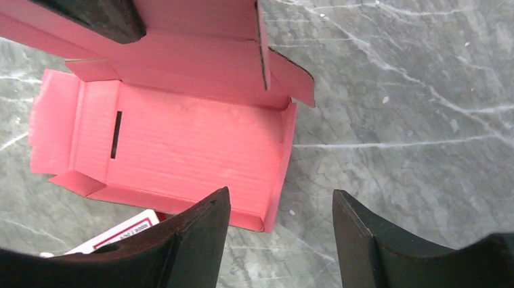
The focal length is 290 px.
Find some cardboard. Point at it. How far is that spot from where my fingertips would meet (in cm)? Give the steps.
Where the fingertips would meet: pixel (281, 197), depth ≈ 14.9 cm
Cardboard: pixel (162, 126), depth ≈ 21.3 cm
Ahead = object depth - fingertip depth = 21.3 - 14.9 = 6.4 cm
Right of the fingertips ≈ -8.9 cm
Down from the fingertips ≈ -4.3 cm
Distance = √(ahead² + right² + down²) = √(6.4² + (-8.9)² + (-4.3)²) = 11.8 cm
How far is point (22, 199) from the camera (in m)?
0.214
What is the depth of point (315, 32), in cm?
21.9
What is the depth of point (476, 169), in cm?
21.7
